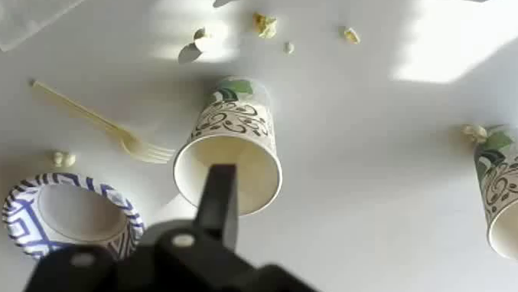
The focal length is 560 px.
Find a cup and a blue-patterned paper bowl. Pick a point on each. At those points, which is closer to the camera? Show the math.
Cup: pixel (509, 157), depth ≈ 49.6 cm
Blue-patterned paper bowl: pixel (64, 211), depth ≈ 65.0 cm
Depths: 49.6 < 65.0
Closer: cup
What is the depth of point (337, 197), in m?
0.620
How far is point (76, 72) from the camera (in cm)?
54.2
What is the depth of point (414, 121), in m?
0.556
